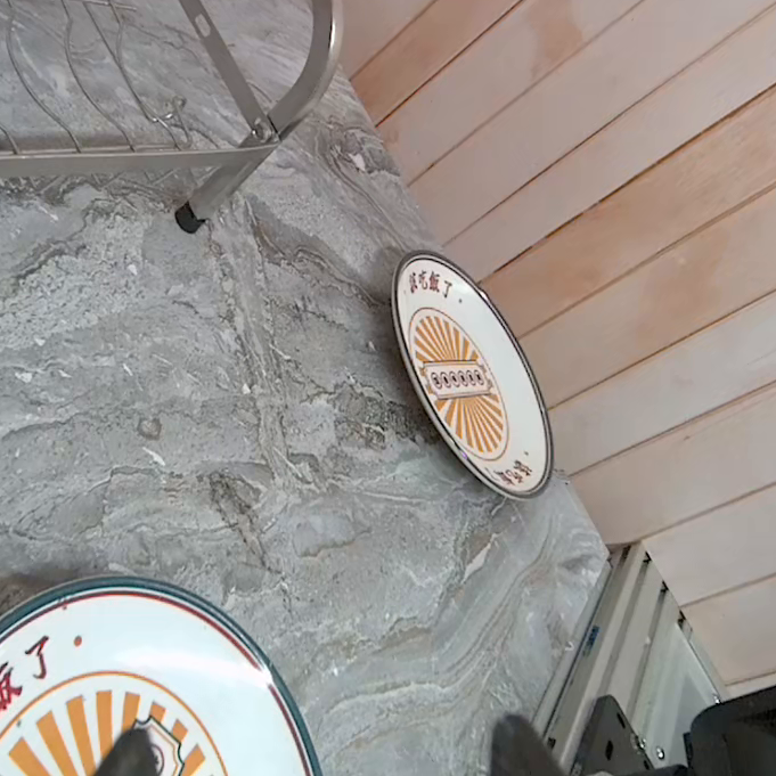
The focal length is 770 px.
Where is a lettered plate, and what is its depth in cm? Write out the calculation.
Position in the image: (464, 358)
Edge pixels: (406, 258), (536, 492)
Apparent size = √((536 − 406)² + (492 − 258)²) = 268 px
Real size ≈ 19.2 cm
Depth = focal length × real size / apparent size = 770 × 19.2 / 268 = 55.2 cm
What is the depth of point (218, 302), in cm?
43.2
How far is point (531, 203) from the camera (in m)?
0.72
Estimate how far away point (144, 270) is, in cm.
39.9
